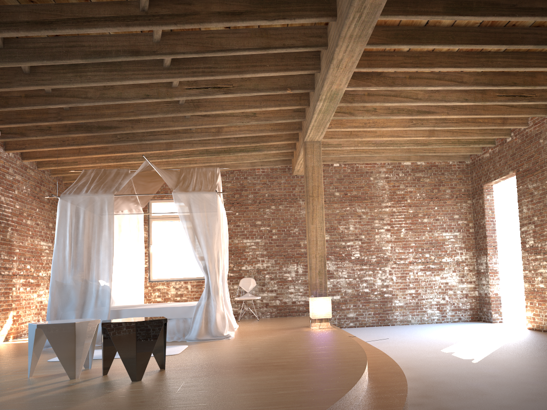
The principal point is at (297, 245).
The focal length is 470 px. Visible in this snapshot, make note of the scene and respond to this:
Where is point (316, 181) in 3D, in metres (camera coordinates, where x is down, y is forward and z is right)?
(-1.08, 7.91, 0.32)

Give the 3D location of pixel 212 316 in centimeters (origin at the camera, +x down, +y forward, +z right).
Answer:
(99, 663, -118)

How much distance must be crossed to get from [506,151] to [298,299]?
17.1 feet

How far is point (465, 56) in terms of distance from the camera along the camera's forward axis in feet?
19.8

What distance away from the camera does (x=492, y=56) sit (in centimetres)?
608

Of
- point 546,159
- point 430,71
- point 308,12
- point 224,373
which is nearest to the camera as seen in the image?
point 224,373

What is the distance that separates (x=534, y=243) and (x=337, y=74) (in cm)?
528

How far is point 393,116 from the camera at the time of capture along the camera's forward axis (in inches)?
305

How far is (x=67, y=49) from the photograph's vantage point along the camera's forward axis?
16.5 ft

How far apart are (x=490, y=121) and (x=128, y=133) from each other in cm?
636

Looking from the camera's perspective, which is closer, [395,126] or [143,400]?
[143,400]

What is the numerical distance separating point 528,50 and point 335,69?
273 centimetres

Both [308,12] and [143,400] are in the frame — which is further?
[308,12]

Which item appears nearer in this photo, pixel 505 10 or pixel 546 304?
pixel 505 10

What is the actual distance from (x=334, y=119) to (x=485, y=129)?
3.11m

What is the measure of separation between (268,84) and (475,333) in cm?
565

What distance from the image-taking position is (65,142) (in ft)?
25.6

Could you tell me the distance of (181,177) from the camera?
24.1 feet

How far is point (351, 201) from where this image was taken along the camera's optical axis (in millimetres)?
10634

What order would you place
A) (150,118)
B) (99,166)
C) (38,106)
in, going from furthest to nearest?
(99,166)
(150,118)
(38,106)

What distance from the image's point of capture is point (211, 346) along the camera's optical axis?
19.2 ft

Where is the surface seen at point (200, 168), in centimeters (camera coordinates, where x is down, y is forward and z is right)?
(-126, 768, -158)

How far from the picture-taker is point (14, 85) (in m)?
5.52
